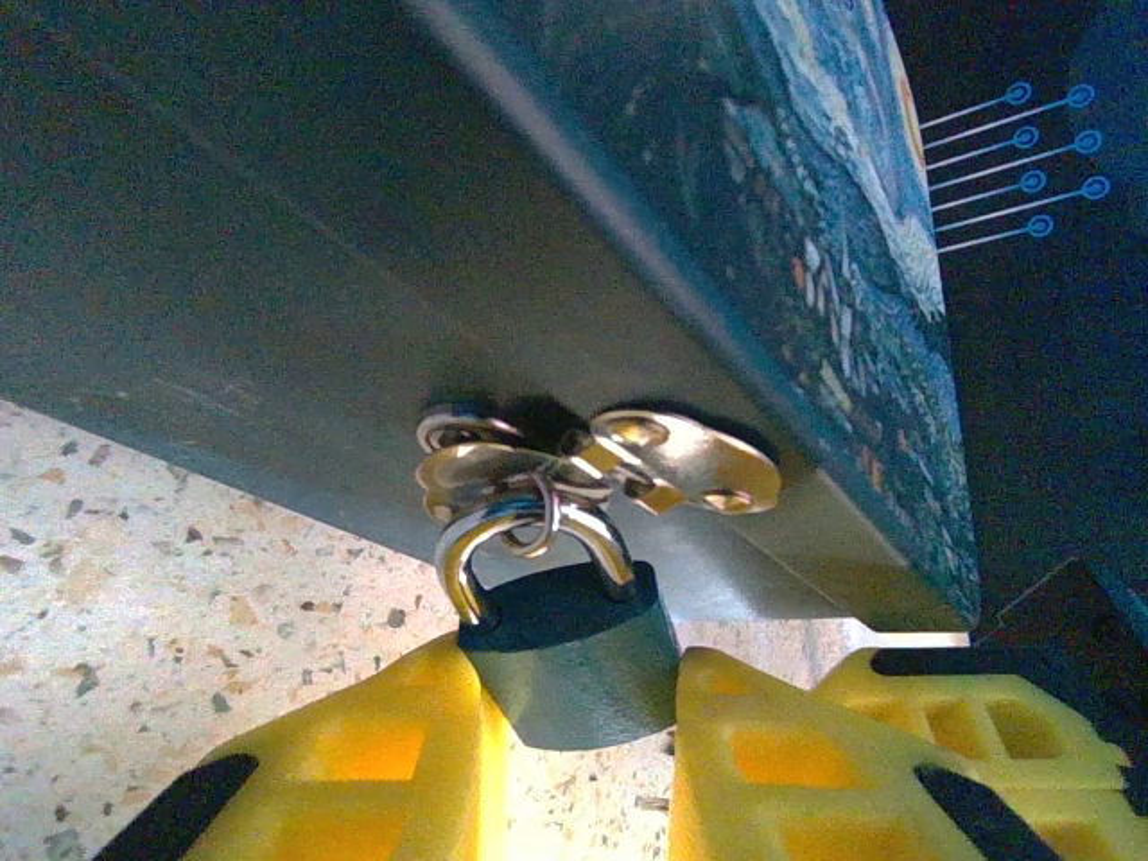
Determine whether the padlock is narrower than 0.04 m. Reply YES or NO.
YES
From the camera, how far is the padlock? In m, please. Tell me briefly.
From the lens, the padlock is about 0.078 m away.
